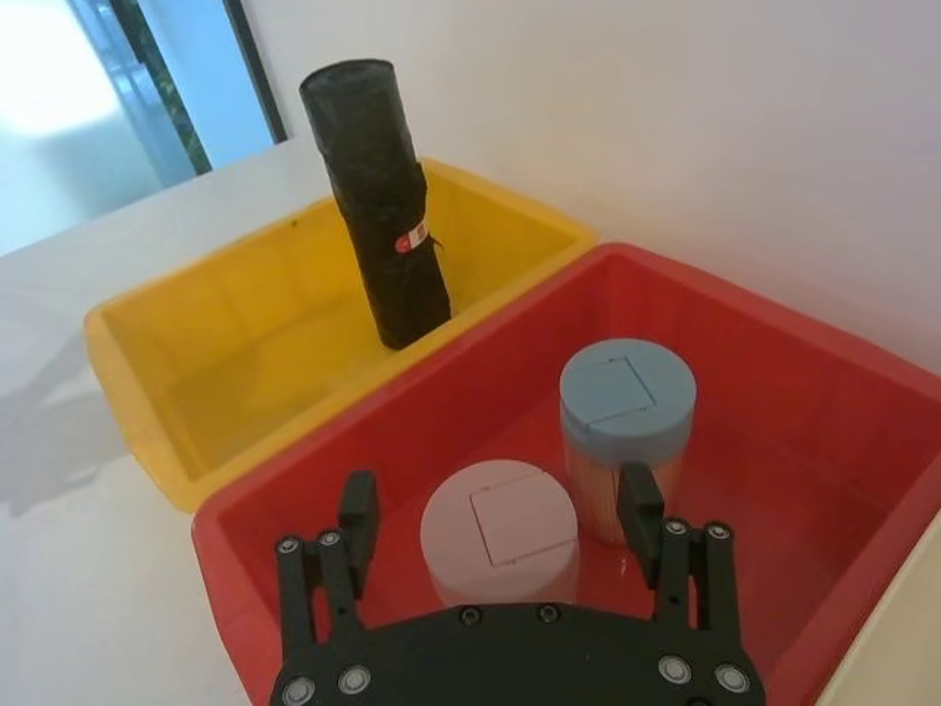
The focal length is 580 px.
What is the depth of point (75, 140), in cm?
202.4
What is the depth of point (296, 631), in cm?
12.3
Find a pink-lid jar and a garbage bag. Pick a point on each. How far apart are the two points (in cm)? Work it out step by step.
Pink-lid jar: at (496, 534), depth ~ 17.9 cm
Garbage bag: at (380, 205), depth ~ 29.6 cm
Offset in the image plane ~ 14.2 cm
Depth offset = 29.6 - 17.9 = 11.7 cm
Total distance = sqrt(offset in the image plane**2 + depth offset**2) = sqrt(14.2**2 + 11.7**2) = 18.4 cm
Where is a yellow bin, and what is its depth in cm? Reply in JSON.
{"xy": [222, 339], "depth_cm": 38.1}
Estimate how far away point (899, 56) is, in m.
0.222
